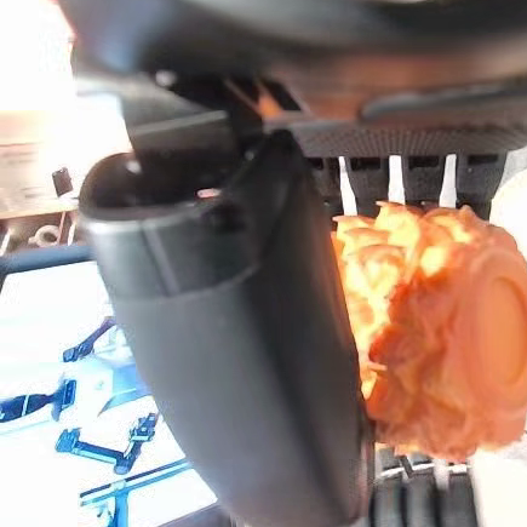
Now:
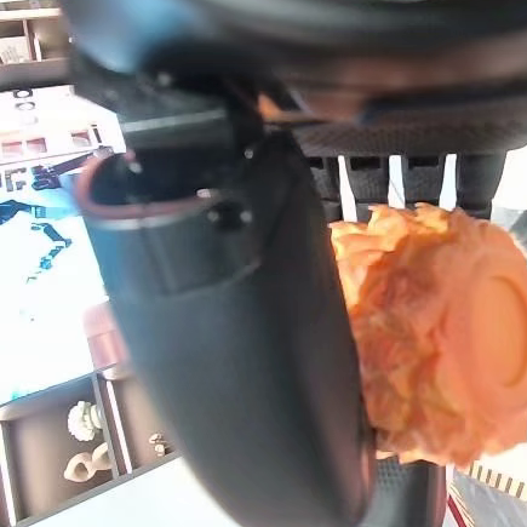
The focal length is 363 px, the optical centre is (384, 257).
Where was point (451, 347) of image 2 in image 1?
moved
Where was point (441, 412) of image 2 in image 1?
moved
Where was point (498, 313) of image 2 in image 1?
moved
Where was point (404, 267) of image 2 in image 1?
moved
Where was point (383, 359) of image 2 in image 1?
moved
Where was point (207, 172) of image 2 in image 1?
on the gripper
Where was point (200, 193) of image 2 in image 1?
on the gripper
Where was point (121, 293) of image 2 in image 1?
on the gripper
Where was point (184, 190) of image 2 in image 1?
on the gripper
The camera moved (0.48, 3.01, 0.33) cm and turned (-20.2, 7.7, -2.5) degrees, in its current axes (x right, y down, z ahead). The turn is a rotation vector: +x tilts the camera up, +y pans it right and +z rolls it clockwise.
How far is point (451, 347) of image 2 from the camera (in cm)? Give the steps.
Same point in image 1: it moved, so can't triangulate
Estimated depth ≈ 9.0 cm
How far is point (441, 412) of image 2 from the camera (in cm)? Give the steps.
Same point in image 1: it moved, so can't triangulate
Estimated depth ≈ 8.7 cm
